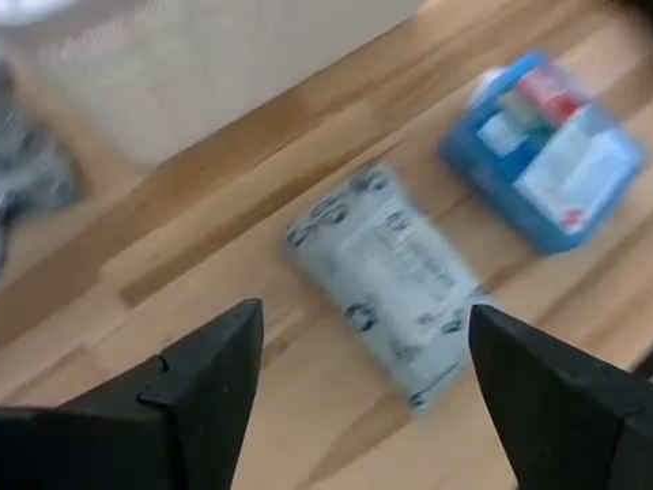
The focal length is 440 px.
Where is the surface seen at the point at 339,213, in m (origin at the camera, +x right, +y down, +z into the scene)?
(0.011, -0.025, 0.353)

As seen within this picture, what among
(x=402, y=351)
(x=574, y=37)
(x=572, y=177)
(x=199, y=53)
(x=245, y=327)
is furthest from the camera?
(x=574, y=37)

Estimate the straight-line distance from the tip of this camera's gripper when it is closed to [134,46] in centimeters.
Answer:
19.5

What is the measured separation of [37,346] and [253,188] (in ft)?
0.688

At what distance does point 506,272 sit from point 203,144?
302mm

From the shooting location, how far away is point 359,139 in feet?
1.359

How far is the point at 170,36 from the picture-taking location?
230mm

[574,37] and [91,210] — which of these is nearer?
[91,210]

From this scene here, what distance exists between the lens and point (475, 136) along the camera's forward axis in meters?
0.386

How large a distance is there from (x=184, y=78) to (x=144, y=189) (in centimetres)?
13.1

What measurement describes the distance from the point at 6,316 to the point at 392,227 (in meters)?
0.309

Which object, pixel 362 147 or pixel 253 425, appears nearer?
pixel 253 425

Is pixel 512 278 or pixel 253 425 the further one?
pixel 512 278

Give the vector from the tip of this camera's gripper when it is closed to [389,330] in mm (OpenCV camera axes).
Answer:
(36, 45, 226)

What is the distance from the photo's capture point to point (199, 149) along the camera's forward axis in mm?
388

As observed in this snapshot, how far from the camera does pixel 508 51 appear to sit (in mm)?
461

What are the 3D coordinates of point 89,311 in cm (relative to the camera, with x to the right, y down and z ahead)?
(-18.8, 5.2, 35.0)

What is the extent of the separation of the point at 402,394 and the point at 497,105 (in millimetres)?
269

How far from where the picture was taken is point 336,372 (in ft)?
1.212

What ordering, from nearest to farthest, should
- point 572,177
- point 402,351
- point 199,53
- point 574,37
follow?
point 199,53 < point 402,351 < point 572,177 < point 574,37

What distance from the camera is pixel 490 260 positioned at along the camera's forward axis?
41.2 cm

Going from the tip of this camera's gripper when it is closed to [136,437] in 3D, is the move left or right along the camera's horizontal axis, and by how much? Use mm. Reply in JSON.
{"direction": "left", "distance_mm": 34}

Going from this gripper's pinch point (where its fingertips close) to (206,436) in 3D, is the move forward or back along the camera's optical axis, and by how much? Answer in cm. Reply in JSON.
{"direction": "back", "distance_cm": 3.8}

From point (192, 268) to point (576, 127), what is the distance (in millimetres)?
370

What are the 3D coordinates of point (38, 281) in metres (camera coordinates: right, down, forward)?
(-0.227, 0.028, 0.348)

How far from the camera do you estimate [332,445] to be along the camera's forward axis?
1.174ft

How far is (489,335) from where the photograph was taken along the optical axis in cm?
9.5
